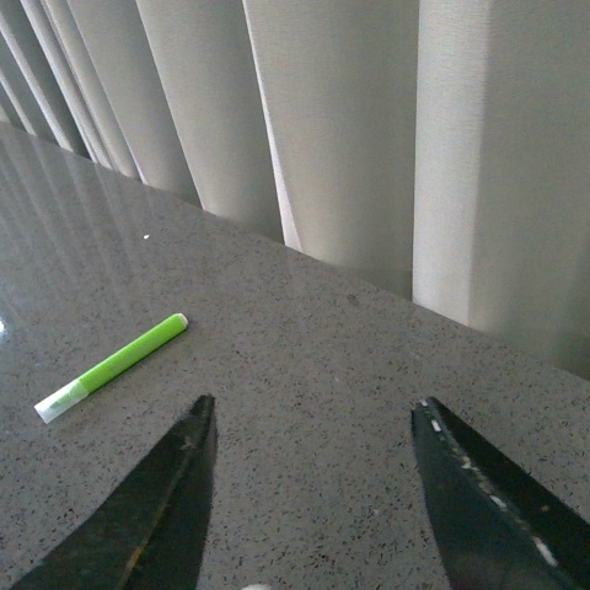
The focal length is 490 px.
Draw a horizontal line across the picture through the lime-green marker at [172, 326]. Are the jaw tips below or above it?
In the picture, the jaw tips are below the lime-green marker at [172, 326].
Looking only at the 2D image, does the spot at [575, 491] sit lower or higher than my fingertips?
In the 2D image, the spot at [575, 491] appears lower than the fingertips.
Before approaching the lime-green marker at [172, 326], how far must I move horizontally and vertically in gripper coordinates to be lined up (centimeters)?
Go 8.6 centimeters to the left and 14.9 centimeters down.
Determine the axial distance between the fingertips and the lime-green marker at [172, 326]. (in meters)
Close to 0.260 meters.
